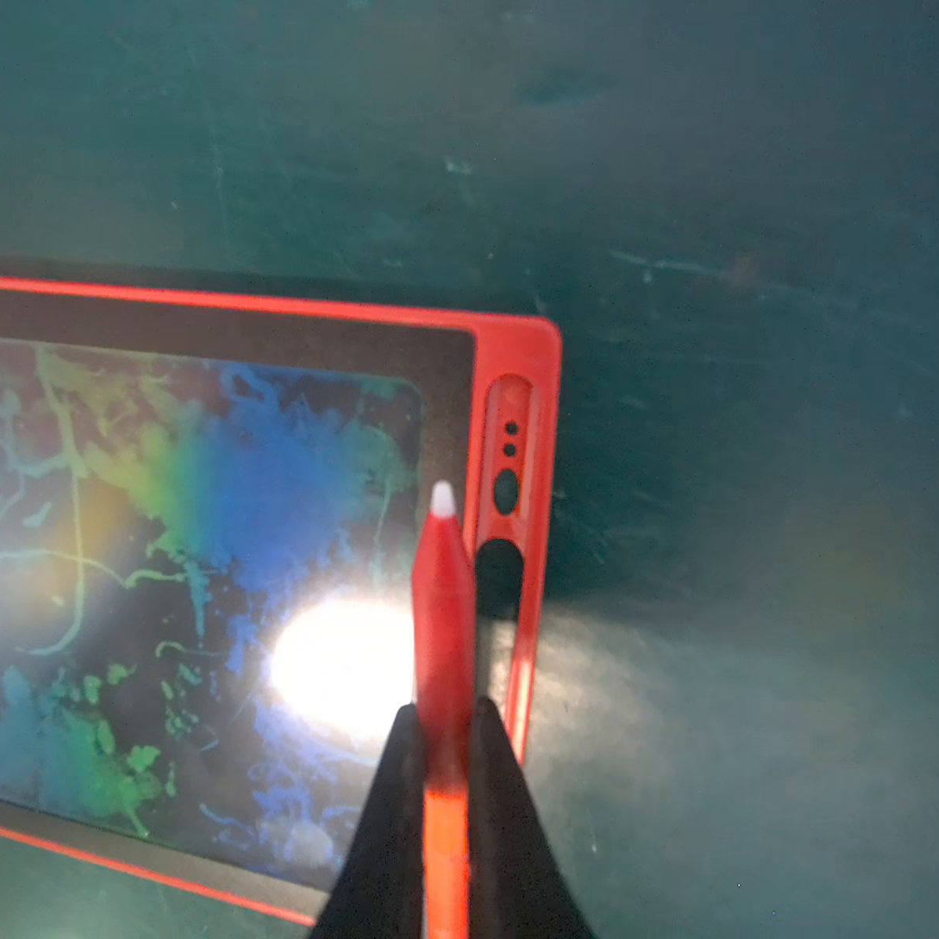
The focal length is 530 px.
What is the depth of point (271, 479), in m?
0.11
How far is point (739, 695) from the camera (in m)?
0.10
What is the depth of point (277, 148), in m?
0.10
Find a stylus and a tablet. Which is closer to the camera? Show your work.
Stylus: at (442, 565), depth: about 8.0 cm
Tablet: at (66, 506), depth: about 12.3 cm
Depths: 8.0 < 12.3
Closer to the camera: stylus
